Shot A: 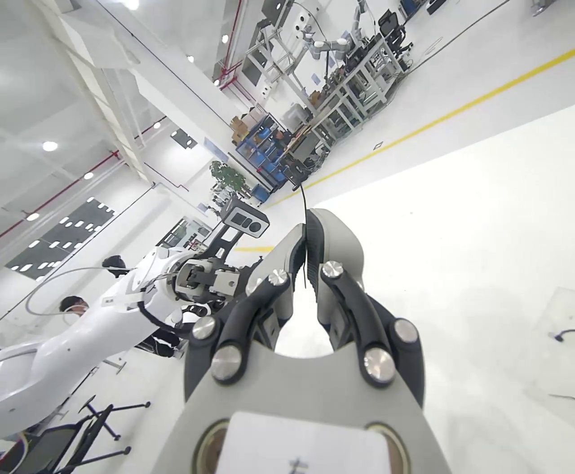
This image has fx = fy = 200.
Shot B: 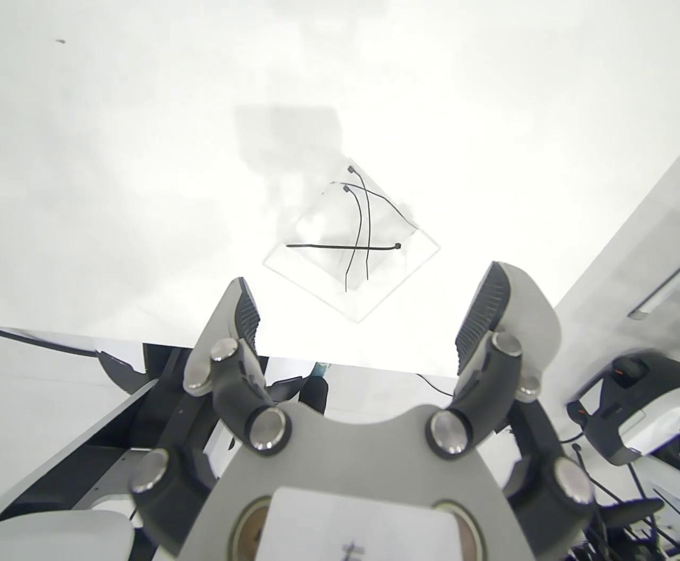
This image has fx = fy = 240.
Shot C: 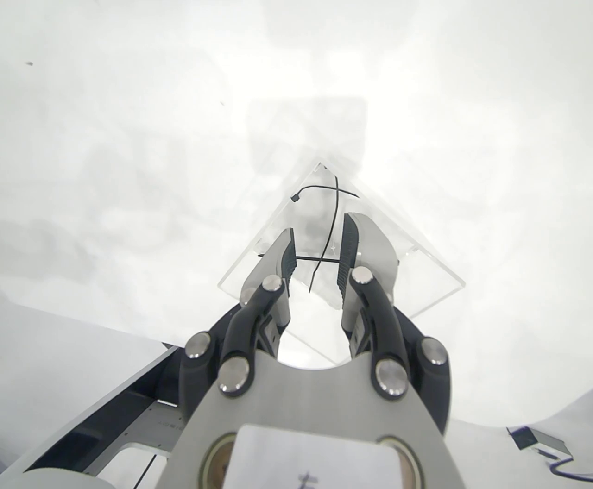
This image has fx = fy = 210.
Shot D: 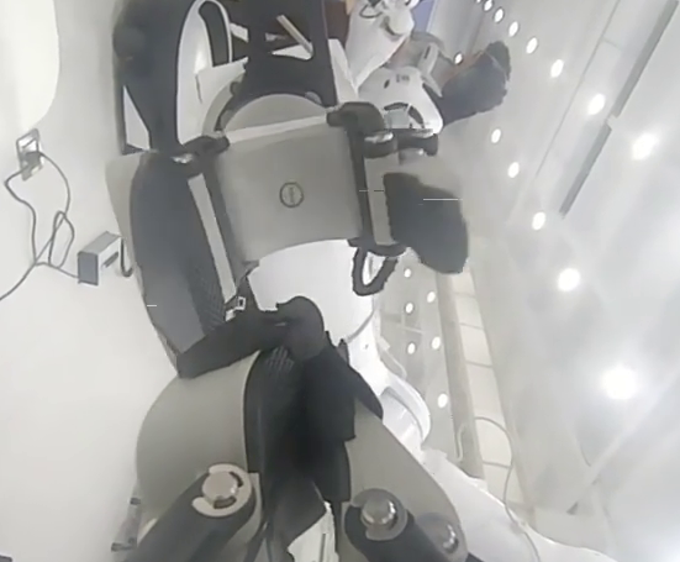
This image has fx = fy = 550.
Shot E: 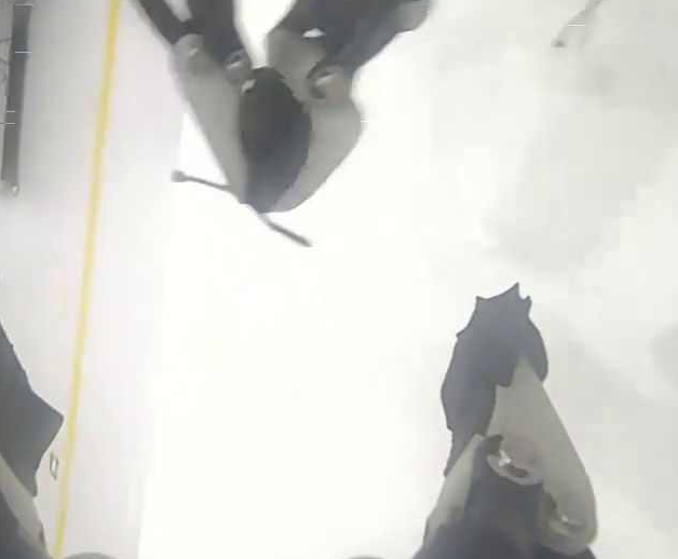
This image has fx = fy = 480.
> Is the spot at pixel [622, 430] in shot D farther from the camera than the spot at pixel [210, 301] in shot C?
yes
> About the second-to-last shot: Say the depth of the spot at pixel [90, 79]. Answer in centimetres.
202 centimeters
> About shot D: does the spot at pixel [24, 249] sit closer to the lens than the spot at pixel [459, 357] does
yes
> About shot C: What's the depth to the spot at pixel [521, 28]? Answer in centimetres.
9 centimeters
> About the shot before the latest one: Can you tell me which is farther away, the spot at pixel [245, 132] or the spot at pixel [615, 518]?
the spot at pixel [615, 518]
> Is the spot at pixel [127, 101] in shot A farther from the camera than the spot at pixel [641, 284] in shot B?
yes
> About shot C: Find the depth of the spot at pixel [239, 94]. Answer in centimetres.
11 centimeters
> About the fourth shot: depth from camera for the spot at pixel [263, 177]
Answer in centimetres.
19 centimeters
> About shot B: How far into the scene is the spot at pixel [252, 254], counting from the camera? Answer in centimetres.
21 centimeters
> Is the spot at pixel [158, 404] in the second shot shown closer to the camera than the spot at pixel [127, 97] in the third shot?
no
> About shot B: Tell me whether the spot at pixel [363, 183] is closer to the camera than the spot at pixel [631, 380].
yes
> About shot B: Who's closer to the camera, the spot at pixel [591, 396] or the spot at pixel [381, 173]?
the spot at pixel [381, 173]
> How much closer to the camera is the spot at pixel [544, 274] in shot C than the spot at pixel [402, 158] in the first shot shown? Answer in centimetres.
186 centimeters
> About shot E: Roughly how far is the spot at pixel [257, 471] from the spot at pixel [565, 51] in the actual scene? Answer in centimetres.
39 centimeters
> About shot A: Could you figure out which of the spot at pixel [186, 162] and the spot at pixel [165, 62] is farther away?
the spot at pixel [186, 162]
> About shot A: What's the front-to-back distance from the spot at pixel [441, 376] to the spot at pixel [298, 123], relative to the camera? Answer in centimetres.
389 centimeters
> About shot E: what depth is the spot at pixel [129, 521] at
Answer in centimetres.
183 centimeters
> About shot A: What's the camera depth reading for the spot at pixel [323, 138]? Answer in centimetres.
411 centimeters
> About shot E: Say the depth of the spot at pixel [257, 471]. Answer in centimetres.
44 centimeters
